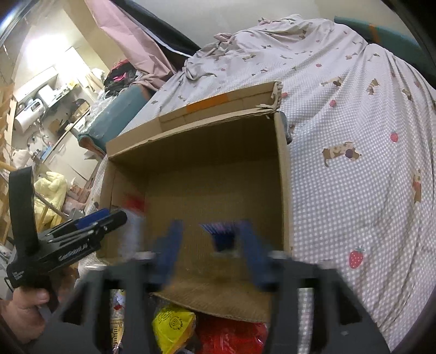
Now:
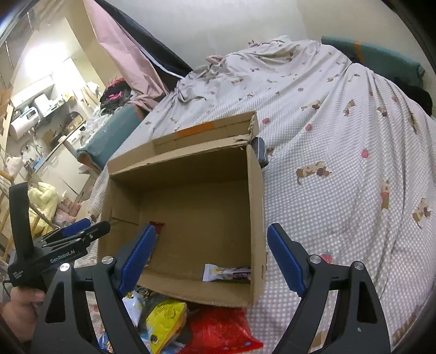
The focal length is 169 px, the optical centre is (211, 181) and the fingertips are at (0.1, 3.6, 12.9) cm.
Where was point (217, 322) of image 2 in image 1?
[232, 335]
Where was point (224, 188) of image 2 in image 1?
[242, 168]
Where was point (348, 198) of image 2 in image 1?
[380, 186]
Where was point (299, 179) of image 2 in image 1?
[327, 161]
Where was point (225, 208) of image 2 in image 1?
[245, 192]
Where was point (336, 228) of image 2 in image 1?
[369, 220]
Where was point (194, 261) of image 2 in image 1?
[209, 256]
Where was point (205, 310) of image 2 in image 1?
[218, 319]
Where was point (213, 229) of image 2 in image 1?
[231, 218]
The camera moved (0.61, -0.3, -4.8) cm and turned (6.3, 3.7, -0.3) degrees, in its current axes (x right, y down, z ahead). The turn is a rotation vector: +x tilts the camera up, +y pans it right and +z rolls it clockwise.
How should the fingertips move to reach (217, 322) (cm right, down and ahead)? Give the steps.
Same point in image 1: (232, 335)
Lens distortion: too large to triangulate
Depth by eye ≈ 14.3 cm
Right of the camera ≈ 0.7 cm
Down from the camera ≈ 16.4 cm
Offset = (right, down, depth) - fingertips = (0.7, 16.4, 14.3) - (0.1, 3.6, 12.9) = (0.6, 12.8, 1.4) cm
Would closing now pinch that exact spot? no
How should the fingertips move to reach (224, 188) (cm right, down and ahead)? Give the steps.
Same point in image 1: (242, 168)
Lens distortion: small
With the camera's turn undone = (242, 168) rotated by (-6.3, -3.7, 0.3) degrees = (231, 187)
Parallax in x = 231 - 224 = 7 px, too small to triangulate
Depth by eye ≈ 29.5 cm
Right of the camera = (x - centre x) · depth / focal length = (224 - 211) · 29.5 / 169 = 2.3 cm
Down from the camera = (y - centre y) · depth / focal length = (188 - 181) · 29.5 / 169 = 1.2 cm
Offset = (right, down, depth) - fingertips = (2.3, 1.2, 29.5) - (0.1, 3.6, 12.9) = (2.2, -2.4, 16.6) cm
Would closing now pinch that exact spot? no
